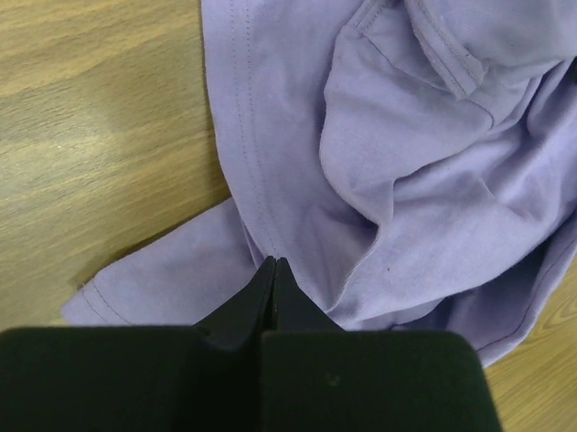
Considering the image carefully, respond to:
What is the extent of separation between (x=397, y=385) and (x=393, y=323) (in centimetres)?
19.1

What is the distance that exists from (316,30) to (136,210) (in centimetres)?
11.9

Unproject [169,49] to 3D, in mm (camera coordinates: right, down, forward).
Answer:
(-51, -72, 154)

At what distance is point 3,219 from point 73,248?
28 millimetres

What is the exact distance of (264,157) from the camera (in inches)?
6.62

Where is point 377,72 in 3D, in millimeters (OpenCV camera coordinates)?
(41, -67, 166)

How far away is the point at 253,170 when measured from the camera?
0.17m

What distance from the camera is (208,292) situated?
158 mm

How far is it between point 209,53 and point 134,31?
31 mm

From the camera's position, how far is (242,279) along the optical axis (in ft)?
0.54

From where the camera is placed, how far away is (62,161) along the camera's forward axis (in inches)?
5.91

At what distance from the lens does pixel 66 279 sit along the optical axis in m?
0.16

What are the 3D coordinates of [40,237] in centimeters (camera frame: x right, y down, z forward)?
(-10.7, 0.9, 15.4)

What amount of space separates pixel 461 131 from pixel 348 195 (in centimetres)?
6.7

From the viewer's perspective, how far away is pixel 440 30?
0.491 feet

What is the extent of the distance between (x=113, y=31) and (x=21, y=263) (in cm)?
10.6

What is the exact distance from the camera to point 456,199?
18.8cm

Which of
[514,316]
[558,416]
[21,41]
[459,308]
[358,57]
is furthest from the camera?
[558,416]

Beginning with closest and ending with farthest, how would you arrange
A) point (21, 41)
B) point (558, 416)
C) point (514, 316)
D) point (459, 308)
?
point (21, 41)
point (514, 316)
point (459, 308)
point (558, 416)

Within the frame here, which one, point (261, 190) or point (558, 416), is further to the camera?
point (558, 416)

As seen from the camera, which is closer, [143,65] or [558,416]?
[143,65]

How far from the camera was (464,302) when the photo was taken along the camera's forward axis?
20.8 cm

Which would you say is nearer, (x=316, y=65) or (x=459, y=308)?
(x=316, y=65)
